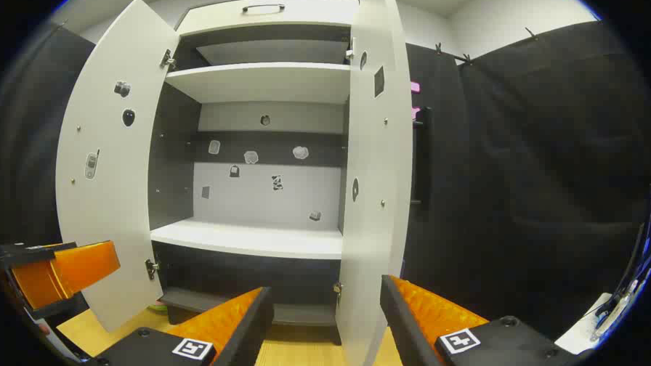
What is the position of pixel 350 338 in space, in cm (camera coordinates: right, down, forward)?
(4.6, 30.4, 31.1)

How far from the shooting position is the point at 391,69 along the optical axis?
0.21 metres

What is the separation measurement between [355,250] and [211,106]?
2.201ft

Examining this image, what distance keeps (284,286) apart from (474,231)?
2.877 ft

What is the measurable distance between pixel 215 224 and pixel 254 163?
24.6 cm

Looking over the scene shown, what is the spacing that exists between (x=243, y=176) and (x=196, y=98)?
324mm

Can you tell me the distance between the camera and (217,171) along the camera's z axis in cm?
67.6

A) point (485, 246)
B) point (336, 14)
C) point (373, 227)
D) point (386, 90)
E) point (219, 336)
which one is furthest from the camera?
point (485, 246)

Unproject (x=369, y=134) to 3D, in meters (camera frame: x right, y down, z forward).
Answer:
(0.060, -0.075, 0.305)

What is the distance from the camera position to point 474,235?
0.89 meters

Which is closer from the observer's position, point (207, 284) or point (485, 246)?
point (207, 284)

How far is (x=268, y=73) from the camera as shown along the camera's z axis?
0.46 metres

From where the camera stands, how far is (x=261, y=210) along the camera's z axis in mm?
699

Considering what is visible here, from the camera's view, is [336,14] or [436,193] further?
[436,193]

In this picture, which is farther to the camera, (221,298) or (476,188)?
(476,188)

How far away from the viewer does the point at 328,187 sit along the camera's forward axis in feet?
2.36

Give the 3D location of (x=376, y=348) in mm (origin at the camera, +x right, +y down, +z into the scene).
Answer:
(68, 239, 217)

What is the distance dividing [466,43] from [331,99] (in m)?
1.52

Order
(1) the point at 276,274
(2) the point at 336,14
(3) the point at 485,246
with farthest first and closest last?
(3) the point at 485,246 > (1) the point at 276,274 > (2) the point at 336,14

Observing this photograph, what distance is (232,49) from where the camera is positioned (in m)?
0.53

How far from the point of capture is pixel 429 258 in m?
0.92

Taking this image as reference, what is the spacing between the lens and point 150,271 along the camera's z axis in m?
0.38

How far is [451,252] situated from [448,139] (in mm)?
595
